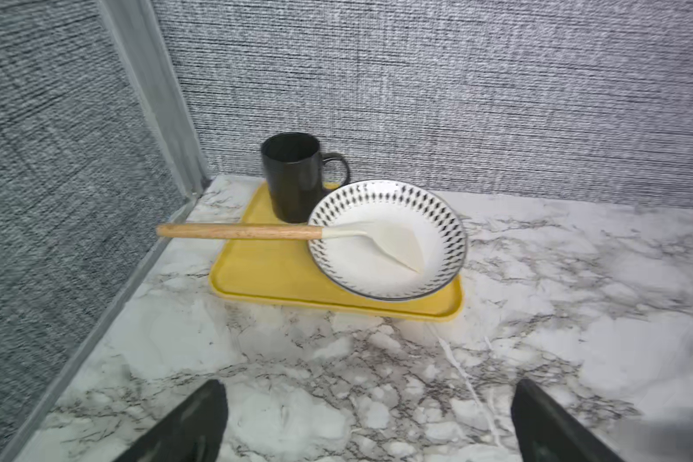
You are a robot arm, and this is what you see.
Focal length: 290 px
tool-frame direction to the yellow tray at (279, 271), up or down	Down.
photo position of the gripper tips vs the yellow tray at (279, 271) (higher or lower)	Lower.
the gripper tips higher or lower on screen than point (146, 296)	Lower.
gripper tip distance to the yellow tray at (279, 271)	28.4 cm.
